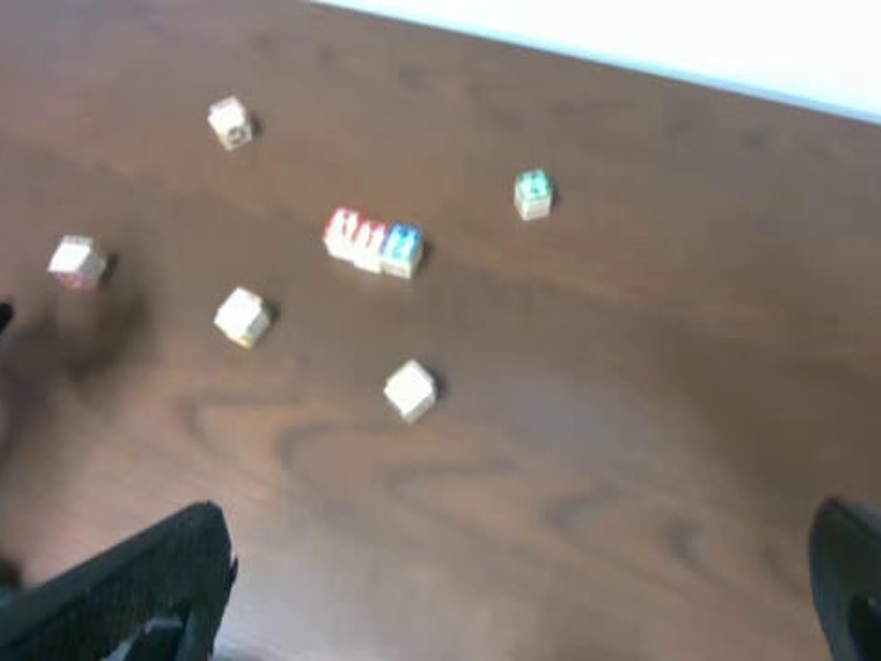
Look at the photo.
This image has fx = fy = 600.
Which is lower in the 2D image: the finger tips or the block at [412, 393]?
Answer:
the finger tips
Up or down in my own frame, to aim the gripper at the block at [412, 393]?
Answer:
down
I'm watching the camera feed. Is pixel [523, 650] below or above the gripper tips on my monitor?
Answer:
below
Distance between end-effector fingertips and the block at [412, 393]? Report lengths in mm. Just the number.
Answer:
415
